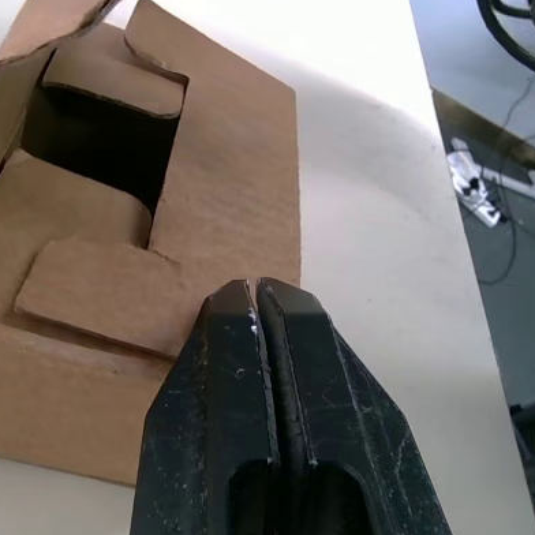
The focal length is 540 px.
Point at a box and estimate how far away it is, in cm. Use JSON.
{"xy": [52, 228], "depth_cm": 10.0}
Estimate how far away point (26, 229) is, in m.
0.098
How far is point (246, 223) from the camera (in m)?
0.121
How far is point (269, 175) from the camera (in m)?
0.136
